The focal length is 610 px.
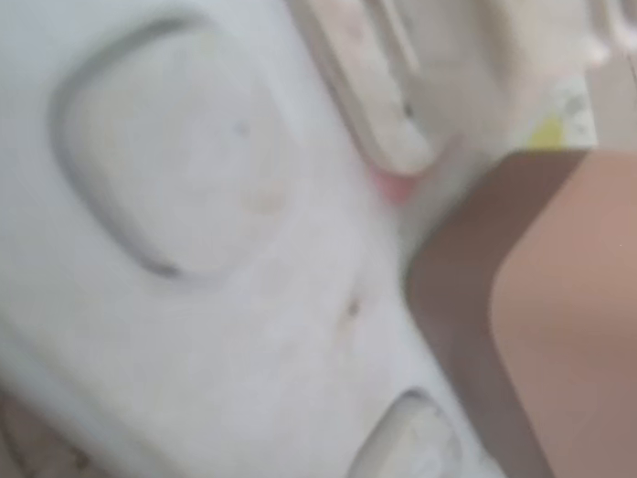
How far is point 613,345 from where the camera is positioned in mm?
50

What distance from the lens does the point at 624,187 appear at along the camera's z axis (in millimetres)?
58

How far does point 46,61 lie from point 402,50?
27 mm

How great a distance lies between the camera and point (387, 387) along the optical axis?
69 mm

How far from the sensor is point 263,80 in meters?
0.057

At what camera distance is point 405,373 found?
0.071 meters

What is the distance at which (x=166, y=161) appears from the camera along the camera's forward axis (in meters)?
0.053

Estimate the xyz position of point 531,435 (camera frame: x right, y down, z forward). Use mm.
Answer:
(25, 22, 67)

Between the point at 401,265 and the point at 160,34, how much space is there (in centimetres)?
3.0

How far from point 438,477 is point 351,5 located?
0.051 metres

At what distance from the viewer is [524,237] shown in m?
0.061

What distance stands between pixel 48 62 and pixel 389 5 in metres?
0.026

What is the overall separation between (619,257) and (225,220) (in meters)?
0.035

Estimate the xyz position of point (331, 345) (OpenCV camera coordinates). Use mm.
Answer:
(2, 10, 65)

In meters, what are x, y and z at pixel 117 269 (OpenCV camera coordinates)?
(-0.014, 0.003, 0.053)

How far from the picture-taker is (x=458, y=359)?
2.70 inches

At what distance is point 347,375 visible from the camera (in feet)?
0.218
